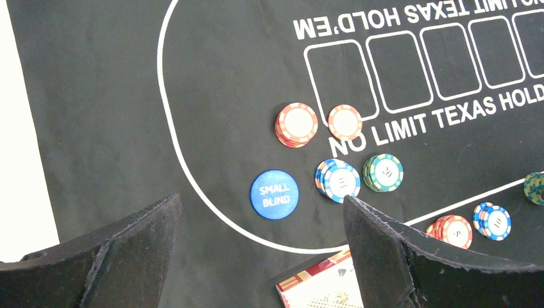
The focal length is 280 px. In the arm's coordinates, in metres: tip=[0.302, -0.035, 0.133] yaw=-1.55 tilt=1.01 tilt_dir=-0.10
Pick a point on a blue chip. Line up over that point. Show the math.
Blue chip: pixel (274, 188)
Spot straight below the gripper: (241, 200)
Offset right in the picture: about 0.032 m
Offset up in the picture: about 0.011 m
Picture right, in the arm's axes = (cos(yaw), sin(yaw)) = (cos(-1.55), sin(-1.55)) = (0.021, -1.000)
Picture up, in the arm's axes = (-sin(yaw), cos(yaw)) = (1.000, 0.021)
Move = offset right * picture right + offset up * picture up = 0.032 * (0.021, -1.000) + 0.011 * (1.000, 0.021) = (0.012, -0.032) m
Target = tip + move = (0.302, -0.035) + (0.012, -0.032) = (0.314, -0.067) m
Distance to move = sqrt(0.012^2 + (-0.032)^2) = 0.034 m
Already lined up (within 0.02 m)? 0.034 >= 0.02, so no
